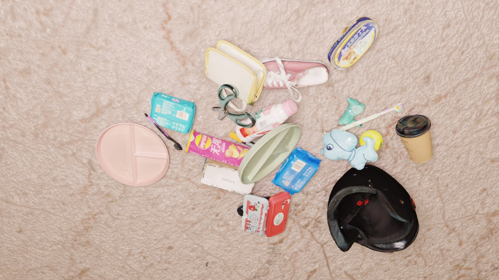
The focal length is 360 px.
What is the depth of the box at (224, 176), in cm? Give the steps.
Opposite edges: (201, 170), (254, 185)
Physical span across the view ≈ 17.1 cm
Apparent span = √((254 − 201)² + (185 − 170)²) = 55 px
Distance = focal length × physical span ÷ apparent span = 360 × 17.1 ÷ 55 = 111.9 cm
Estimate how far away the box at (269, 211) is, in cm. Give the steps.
Opposite edges: (241, 210), (288, 210)
Physical span across the view ≈ 15.5 cm
Apparent span = 288 − 241 = 47 px
Distance = focal length × physical span ÷ apparent span = 360 × 15.5 ÷ 47 = 118.7 cm
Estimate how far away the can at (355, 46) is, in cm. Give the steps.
Opposite edges: (371, 19), (334, 67)
Physical span across the view ≈ 15.9 cm
Apparent span = √((371 − 334)² + (67 − 19)²) = 61 px
Distance = focal length × physical span ÷ apparent span = 360 × 15.9 ÷ 61 = 93.8 cm
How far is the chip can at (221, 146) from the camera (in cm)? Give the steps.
Opposite edges: (188, 140), (243, 157)
Physical span across the view ≈ 17.4 cm
Apparent span = √((243 − 188)² + (157 − 140)²) = 58 px
Distance = focal length × physical span ÷ apparent span = 360 × 17.4 ÷ 58 = 108.0 cm
